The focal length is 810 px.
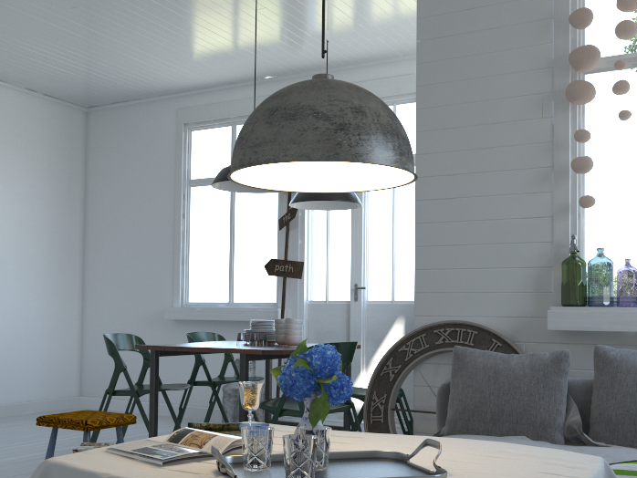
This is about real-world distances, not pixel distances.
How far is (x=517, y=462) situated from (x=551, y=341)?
2.41 meters

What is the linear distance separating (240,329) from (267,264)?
0.86 m

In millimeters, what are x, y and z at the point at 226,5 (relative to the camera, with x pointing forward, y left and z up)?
(6678, 750, 1902)

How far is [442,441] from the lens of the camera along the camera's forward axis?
9.38 feet

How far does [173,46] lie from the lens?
770 cm

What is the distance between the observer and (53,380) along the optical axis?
9.27 metres

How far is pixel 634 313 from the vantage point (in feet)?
14.5

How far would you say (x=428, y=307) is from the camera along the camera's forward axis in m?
5.15

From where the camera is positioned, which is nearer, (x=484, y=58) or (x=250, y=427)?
(x=250, y=427)

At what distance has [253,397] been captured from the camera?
2759 millimetres

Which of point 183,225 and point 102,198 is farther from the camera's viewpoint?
point 102,198

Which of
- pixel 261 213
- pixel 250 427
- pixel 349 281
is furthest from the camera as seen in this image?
pixel 261 213

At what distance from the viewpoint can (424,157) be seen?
5259mm

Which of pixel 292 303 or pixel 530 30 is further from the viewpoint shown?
pixel 292 303

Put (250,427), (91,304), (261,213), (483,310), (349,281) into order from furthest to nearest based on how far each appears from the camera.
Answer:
(91,304)
(261,213)
(349,281)
(483,310)
(250,427)

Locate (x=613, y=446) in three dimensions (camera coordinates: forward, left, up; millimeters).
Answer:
(3932, -1424, -1004)

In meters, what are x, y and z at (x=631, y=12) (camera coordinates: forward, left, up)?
(4.81, -1.79, 1.29)

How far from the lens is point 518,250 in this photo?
4.92m

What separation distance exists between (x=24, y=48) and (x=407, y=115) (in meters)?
3.74

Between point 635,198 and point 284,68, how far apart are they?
4514 mm

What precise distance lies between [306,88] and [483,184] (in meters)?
2.84

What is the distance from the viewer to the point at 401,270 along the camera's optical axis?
7.86 m

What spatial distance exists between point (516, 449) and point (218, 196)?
260 inches
